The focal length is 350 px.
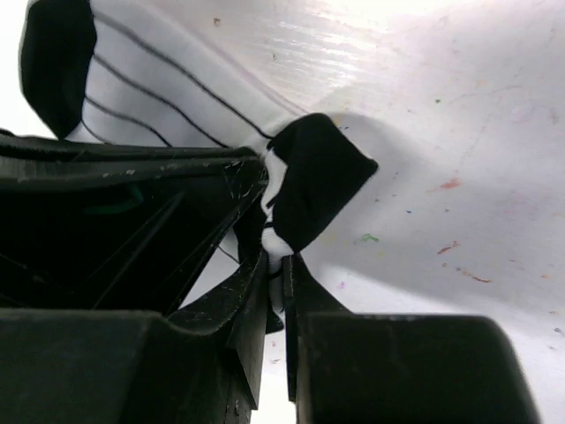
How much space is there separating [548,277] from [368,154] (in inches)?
3.23

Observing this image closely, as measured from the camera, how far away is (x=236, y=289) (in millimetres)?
95

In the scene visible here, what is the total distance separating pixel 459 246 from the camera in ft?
0.44

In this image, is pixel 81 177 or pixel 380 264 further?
pixel 380 264

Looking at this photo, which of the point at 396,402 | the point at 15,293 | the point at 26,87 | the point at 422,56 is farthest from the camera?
the point at 26,87

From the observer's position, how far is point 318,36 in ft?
0.39

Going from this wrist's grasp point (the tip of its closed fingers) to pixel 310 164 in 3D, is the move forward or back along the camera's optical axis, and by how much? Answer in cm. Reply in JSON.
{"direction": "back", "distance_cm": 1.9}

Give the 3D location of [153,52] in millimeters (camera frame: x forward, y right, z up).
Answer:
(137, -54, 63)

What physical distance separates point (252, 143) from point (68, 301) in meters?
0.08

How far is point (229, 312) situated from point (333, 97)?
0.08 meters

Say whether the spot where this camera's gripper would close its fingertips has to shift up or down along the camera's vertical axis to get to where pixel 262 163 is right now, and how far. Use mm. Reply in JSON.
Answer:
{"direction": "up", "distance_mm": 36}

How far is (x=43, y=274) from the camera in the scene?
0.311ft

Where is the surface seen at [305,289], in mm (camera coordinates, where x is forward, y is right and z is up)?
(95, 4, -22)

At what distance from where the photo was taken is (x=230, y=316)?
7.7cm

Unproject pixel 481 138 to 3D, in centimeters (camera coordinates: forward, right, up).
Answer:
(11.5, 6.4, 2.4)

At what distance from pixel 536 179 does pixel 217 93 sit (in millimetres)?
119

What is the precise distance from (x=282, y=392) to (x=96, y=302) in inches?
6.27

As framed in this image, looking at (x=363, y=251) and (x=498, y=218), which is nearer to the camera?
(x=498, y=218)

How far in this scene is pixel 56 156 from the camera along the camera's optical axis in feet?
0.34

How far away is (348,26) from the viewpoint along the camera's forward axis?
0.11 m

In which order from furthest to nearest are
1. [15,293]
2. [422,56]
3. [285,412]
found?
[285,412]
[422,56]
[15,293]

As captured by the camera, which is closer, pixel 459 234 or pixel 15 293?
pixel 15 293

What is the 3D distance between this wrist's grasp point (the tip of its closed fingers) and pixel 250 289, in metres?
0.05

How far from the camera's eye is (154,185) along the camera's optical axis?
0.11 meters

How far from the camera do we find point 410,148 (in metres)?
0.12

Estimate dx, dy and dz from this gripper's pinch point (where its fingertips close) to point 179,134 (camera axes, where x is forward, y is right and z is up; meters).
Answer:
(0.002, -0.043, 0.051)

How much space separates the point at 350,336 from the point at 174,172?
0.09m
